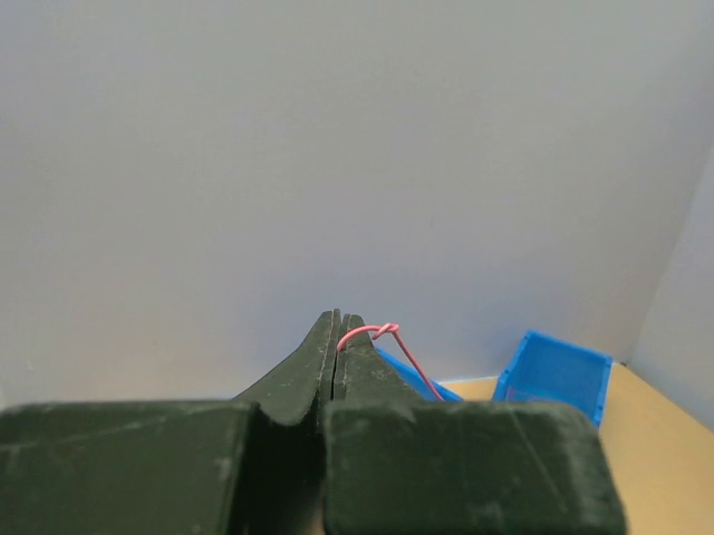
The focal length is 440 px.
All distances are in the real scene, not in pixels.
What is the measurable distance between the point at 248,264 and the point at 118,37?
32.5 centimetres

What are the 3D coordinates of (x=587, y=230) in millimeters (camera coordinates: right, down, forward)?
(418, -81, 799)

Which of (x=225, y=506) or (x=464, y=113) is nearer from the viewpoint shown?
(x=225, y=506)

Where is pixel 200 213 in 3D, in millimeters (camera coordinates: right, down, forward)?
(-224, -85, 610)

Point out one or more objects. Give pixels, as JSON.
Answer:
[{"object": "pink strand", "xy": [385, 329]}]

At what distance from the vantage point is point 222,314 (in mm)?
683

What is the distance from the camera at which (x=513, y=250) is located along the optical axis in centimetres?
77.4

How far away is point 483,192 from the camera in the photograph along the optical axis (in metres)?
0.711

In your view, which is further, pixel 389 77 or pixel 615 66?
pixel 615 66

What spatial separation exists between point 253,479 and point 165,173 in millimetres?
608

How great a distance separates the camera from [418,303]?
770 millimetres

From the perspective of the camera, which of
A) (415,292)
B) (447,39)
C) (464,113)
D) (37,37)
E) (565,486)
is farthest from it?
(415,292)

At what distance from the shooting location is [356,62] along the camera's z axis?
57.8cm

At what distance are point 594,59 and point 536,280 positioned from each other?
37.5 centimetres

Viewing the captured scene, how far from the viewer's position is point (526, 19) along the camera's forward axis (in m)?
0.609

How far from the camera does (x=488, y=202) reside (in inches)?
28.35

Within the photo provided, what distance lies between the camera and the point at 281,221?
64.5 cm

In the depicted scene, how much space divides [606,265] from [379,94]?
56.5 centimetres
